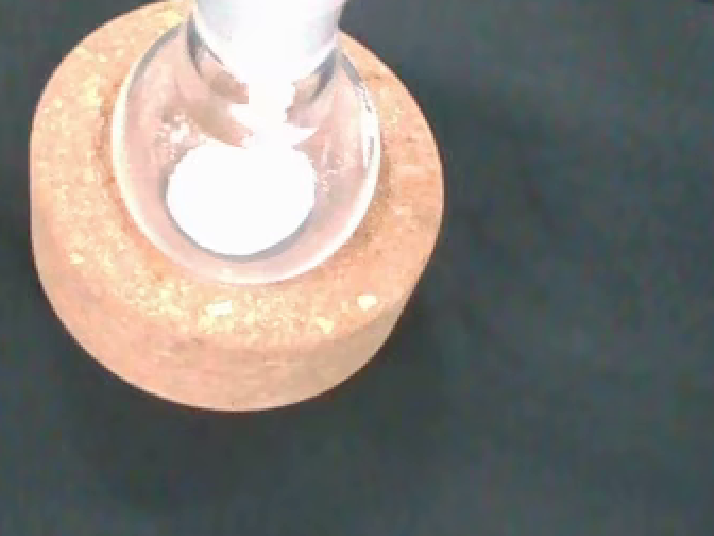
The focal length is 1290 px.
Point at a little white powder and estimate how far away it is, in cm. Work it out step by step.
Location: (243, 201)
Edges: (168, 212), (315, 178)
Apparent size = sqrt((315 - 168)^2 + (212 - 178)^2) = 151 px
Real size: about 2.8 cm
Depth = focal length * real size / apparent size = 1290 * 2.8 / 151 = 23.9 cm
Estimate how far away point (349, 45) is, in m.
0.27
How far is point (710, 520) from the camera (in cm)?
27.3
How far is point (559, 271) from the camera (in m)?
0.29
